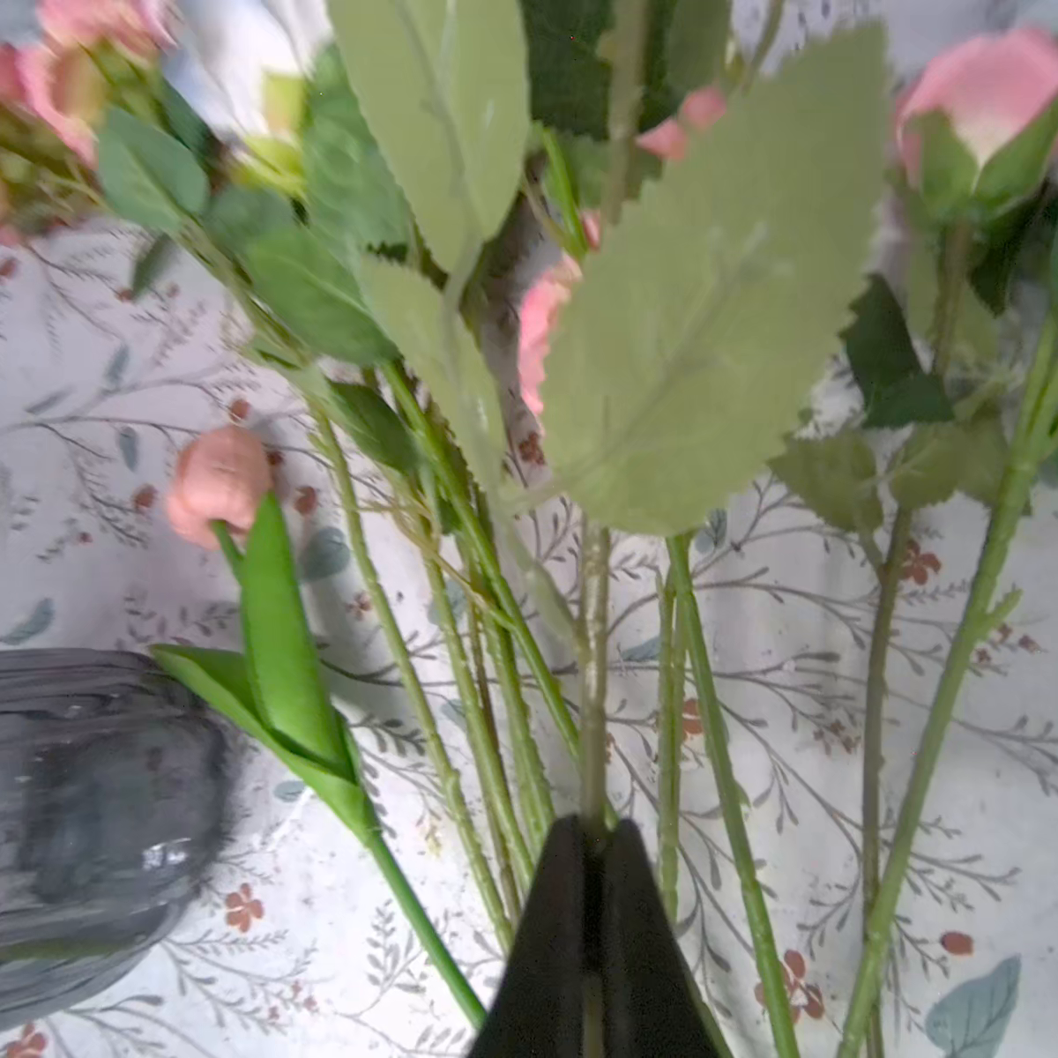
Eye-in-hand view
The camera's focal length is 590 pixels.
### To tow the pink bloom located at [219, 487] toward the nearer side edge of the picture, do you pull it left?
yes

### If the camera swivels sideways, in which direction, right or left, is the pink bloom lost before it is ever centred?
right

